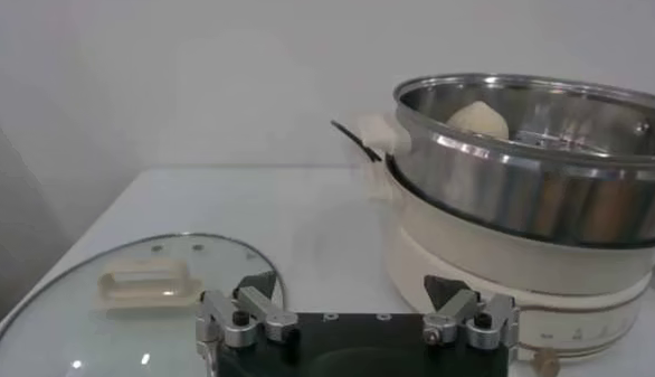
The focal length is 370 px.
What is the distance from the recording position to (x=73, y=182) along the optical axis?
27.57 inches

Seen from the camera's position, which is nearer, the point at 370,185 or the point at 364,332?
the point at 364,332

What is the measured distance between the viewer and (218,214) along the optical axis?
555mm

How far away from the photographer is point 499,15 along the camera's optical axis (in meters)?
0.59

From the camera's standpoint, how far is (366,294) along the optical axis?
0.41 meters

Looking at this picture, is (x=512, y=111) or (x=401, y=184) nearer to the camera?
(x=401, y=184)

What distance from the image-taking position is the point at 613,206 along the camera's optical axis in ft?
0.79

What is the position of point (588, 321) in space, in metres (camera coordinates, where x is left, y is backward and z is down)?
(-0.213, -0.293, 0.108)

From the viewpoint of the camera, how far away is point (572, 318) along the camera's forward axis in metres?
0.29

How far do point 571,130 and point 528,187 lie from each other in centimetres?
25.1

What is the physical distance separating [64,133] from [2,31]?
17.0 centimetres

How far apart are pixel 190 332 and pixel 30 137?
543 mm

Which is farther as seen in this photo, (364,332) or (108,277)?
(108,277)

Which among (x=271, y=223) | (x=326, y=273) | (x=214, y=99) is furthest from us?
(x=214, y=99)

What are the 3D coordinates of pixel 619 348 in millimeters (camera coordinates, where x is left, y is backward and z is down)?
(-287, -352, 157)

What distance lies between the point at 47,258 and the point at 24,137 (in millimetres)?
275

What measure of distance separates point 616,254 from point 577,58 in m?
0.52

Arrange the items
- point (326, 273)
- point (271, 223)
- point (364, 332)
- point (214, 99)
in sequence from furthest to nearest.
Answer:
point (214, 99), point (271, 223), point (326, 273), point (364, 332)

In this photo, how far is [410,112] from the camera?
0.31m

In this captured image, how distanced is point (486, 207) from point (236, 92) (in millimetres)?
495

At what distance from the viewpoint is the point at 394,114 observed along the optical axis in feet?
1.17

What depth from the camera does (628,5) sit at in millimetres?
588

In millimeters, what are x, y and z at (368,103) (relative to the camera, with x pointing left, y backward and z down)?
(-73, -659, -151)
